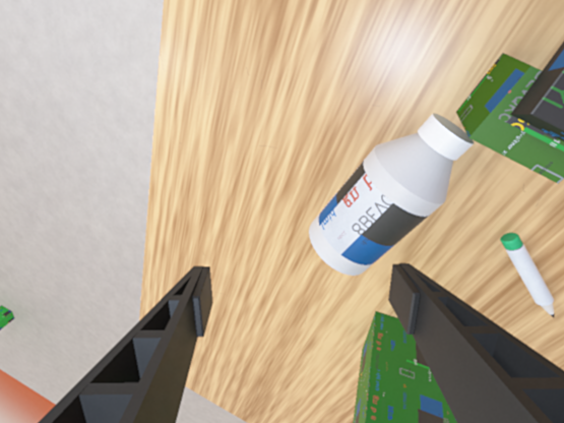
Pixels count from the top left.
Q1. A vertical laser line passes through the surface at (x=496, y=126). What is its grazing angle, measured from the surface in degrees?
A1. Around 90 degrees.

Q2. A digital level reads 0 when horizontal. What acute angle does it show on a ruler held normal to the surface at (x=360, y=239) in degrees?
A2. Around 89 degrees.

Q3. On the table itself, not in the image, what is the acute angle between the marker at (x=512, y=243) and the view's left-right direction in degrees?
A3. Around 53 degrees.

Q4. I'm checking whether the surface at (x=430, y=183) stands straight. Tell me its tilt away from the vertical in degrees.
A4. Around 52 degrees.

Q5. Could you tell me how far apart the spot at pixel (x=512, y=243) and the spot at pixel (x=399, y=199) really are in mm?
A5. Around 109 millimeters.

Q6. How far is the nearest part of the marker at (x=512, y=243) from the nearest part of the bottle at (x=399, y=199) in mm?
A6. Around 67 millimeters.

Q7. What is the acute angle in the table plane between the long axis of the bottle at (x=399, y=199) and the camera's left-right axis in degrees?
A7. Around 61 degrees.

